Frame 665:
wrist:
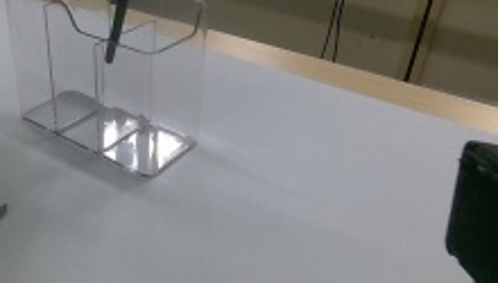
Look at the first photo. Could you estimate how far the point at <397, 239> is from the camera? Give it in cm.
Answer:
29
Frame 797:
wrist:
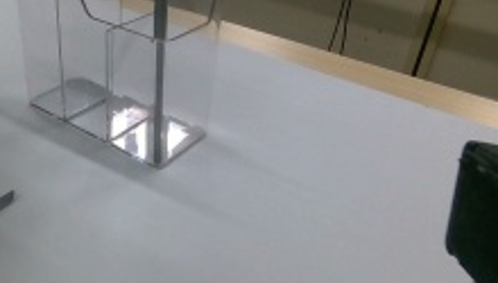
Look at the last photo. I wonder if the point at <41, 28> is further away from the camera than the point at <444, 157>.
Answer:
Nope.
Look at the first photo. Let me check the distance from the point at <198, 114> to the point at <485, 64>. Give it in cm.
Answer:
135
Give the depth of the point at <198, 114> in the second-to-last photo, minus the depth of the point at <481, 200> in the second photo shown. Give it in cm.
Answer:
25
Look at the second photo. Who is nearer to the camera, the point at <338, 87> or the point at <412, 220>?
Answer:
point at <412, 220>
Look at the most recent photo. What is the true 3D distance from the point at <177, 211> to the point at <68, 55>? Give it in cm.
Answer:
12
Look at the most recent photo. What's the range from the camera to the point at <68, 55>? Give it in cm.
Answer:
30
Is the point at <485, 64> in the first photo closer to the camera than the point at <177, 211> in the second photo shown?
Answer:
Nope.
